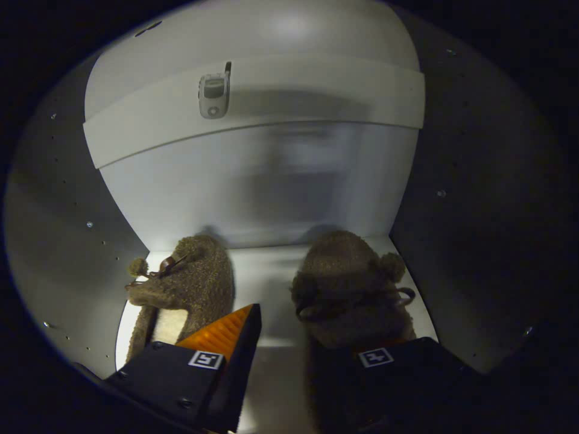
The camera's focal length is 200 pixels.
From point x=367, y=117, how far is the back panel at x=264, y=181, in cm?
About 10.9 cm
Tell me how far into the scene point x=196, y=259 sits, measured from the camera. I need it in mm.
About 175 mm
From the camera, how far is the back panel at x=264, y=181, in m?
About 0.173 m
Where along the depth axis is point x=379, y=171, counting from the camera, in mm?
About 168 mm
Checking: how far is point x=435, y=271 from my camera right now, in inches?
About 5.3 in
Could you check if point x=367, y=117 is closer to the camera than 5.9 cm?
No
